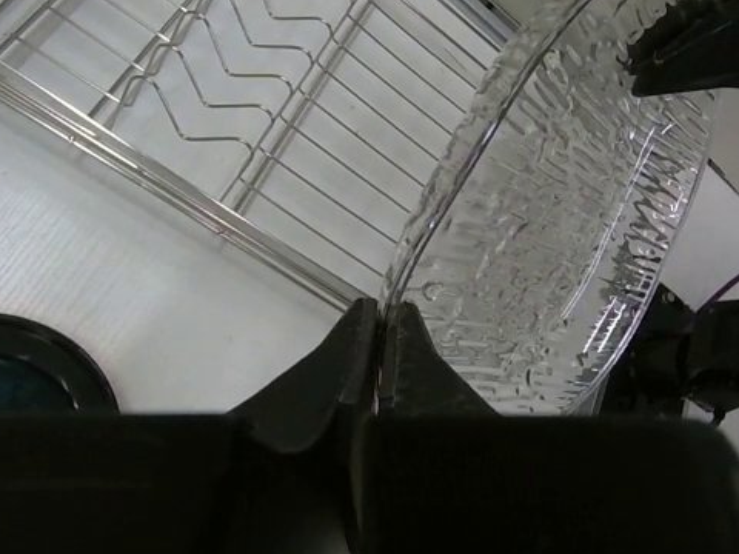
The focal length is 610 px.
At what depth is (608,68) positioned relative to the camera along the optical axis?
174mm

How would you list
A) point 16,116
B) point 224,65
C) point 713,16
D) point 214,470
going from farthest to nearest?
point 224,65 > point 16,116 > point 713,16 > point 214,470

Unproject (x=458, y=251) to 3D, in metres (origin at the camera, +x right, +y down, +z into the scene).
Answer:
(0.026, -0.007, 0.175)

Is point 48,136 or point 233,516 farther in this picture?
point 48,136

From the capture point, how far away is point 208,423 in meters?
0.038

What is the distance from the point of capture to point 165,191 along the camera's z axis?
16.73 inches

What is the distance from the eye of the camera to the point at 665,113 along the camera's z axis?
7.87 inches

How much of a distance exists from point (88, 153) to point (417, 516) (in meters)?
0.435

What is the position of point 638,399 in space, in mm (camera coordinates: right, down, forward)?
(265, 121, 584)

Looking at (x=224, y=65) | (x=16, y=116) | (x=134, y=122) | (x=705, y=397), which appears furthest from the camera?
(x=705, y=397)

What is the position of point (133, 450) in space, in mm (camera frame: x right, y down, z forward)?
(-13, 10, 35)

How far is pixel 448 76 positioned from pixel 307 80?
14.8 cm

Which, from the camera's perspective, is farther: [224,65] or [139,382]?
[224,65]

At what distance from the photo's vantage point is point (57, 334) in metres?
0.359

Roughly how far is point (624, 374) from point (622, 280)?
40.4 centimetres

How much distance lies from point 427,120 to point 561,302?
1.205ft

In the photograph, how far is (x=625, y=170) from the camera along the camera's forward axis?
8.03 inches

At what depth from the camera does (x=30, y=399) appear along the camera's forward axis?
35.7 cm

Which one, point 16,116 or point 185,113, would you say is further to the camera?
point 185,113

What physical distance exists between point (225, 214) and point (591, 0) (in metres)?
0.331

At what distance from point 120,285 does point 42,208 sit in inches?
2.67

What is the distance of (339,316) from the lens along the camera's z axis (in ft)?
1.545

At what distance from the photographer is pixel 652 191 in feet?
0.705
